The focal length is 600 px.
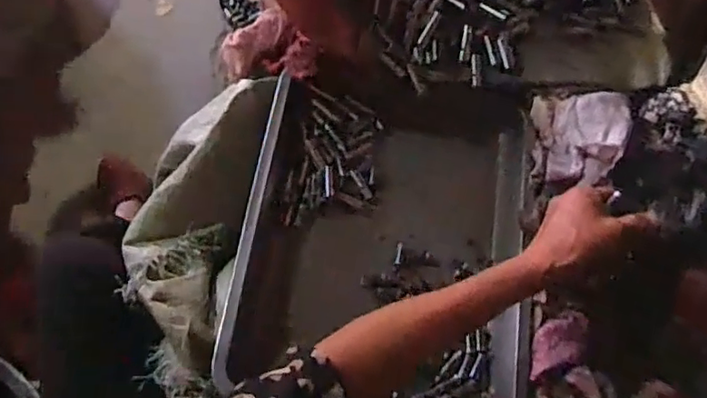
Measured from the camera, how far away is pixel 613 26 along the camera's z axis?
26.50 inches

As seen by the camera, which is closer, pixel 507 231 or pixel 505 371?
pixel 505 371

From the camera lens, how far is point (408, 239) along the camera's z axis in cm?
63.1

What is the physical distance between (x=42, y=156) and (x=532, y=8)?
0.937m

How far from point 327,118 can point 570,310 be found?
1.037 feet

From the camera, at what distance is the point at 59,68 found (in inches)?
47.06

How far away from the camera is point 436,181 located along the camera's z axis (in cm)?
66.0

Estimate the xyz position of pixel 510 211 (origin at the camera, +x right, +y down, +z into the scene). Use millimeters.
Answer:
(163, 14, 632)

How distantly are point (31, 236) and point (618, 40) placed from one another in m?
1.019

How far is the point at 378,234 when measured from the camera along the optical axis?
2.069 ft

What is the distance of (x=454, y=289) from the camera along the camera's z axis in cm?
44.8

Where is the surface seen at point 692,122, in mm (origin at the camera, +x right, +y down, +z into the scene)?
(275, -61, 506)

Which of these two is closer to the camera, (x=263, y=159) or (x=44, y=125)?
(x=263, y=159)

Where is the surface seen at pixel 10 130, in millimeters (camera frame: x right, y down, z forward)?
(-650, -130, 1098)

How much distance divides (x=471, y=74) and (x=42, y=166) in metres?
0.883

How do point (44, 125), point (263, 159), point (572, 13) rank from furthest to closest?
point (44, 125)
point (572, 13)
point (263, 159)

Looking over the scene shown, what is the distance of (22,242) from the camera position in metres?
1.086

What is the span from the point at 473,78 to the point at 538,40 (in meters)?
0.101

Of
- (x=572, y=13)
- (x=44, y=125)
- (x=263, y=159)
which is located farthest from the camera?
(x=44, y=125)

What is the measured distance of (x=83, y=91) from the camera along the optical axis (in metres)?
1.239

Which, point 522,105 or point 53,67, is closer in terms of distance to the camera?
point 522,105

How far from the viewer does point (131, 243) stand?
2.078 feet

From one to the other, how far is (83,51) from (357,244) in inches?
36.76
